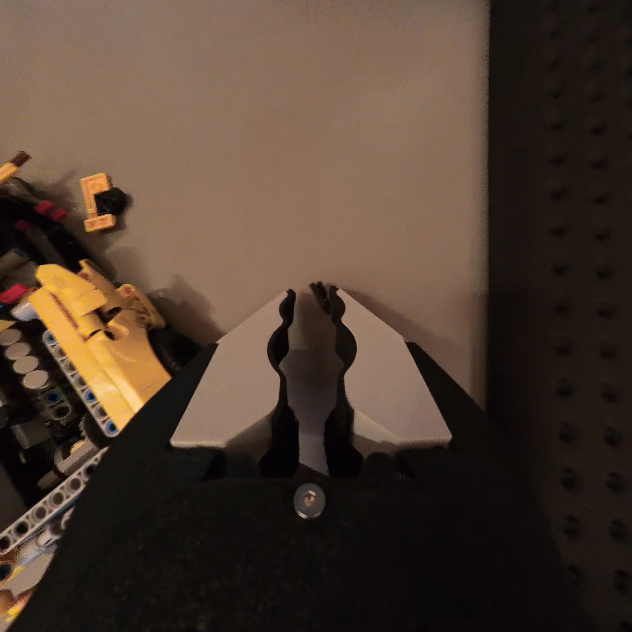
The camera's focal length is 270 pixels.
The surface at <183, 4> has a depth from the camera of 19.2 centimeters.
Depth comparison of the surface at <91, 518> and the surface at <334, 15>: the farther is the surface at <334, 15>.
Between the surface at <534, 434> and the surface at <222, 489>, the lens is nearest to the surface at <222, 489>.
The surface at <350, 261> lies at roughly 16.7 centimeters from the camera.
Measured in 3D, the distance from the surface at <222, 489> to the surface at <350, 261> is 14.0 centimeters.
